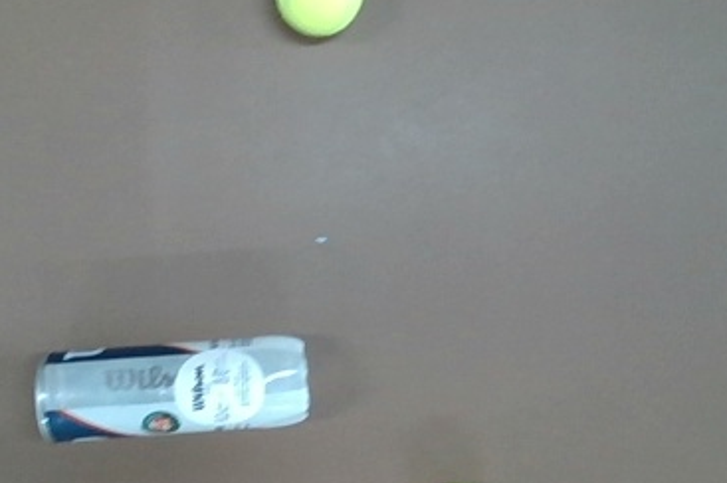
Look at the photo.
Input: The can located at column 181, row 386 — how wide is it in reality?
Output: about 7 cm
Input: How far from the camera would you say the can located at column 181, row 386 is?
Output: about 60 cm
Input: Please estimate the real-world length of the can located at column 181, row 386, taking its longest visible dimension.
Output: about 21 cm
